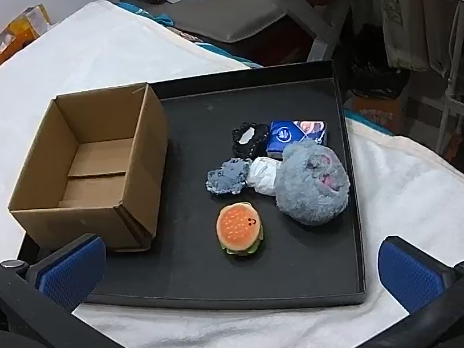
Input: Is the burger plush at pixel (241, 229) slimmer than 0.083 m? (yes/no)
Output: Yes.
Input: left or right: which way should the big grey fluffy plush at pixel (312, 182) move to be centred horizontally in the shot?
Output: Left.
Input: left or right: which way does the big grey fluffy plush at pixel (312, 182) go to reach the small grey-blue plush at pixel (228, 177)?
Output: Left.
